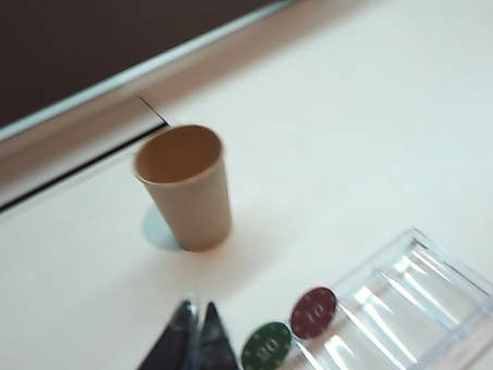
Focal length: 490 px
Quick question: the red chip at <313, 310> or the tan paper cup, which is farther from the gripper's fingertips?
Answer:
the tan paper cup
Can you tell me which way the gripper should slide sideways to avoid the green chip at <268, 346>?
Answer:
left
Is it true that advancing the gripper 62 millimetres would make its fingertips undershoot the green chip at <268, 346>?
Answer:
yes
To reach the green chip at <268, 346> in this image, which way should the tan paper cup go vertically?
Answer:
down
